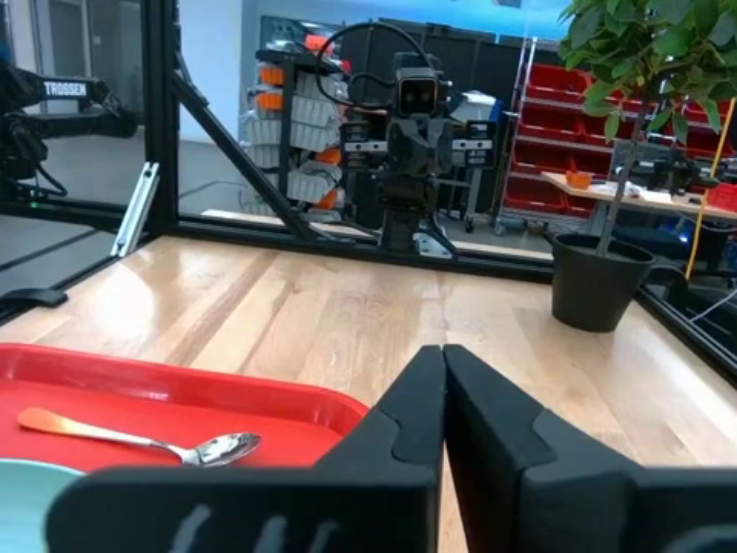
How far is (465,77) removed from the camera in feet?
12.85

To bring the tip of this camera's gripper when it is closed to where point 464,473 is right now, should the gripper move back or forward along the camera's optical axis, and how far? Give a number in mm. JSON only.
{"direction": "back", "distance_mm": 25}

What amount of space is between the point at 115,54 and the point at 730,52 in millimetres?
5326

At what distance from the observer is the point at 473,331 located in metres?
0.55

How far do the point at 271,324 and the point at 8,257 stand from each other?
9.974 feet

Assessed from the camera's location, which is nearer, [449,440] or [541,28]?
[449,440]

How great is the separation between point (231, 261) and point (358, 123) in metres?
0.26

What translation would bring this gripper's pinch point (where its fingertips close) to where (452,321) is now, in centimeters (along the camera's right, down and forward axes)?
(8.0, 3.2, 45.8)

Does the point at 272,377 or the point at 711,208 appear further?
the point at 711,208

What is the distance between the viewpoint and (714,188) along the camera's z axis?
2.36 metres

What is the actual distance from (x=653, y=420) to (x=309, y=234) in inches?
19.90

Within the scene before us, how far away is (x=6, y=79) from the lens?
2.300ft

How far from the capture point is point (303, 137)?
8.857ft

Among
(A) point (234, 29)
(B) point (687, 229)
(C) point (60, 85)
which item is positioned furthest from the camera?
(A) point (234, 29)

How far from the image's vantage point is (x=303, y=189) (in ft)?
9.24

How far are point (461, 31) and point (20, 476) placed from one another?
4.19m

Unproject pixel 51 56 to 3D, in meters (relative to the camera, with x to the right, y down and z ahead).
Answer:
(-2.852, -1.983, 4.600)

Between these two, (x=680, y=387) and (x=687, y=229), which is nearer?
(x=680, y=387)

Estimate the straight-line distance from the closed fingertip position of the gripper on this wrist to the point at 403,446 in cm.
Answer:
4.7

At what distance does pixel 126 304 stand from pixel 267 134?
2.32m

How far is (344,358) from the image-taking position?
0.46 meters

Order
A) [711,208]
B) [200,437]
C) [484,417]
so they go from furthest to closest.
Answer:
[711,208], [200,437], [484,417]

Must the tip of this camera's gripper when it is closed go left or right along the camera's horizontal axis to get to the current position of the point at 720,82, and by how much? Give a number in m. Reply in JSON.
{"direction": "right", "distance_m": 0.308}

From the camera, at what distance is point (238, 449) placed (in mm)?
311

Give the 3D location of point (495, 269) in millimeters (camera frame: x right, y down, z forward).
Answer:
(187, -10, 730)

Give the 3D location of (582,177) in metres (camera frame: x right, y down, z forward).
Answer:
(1.104, -0.509, 2.520)

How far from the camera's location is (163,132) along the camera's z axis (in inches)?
27.73
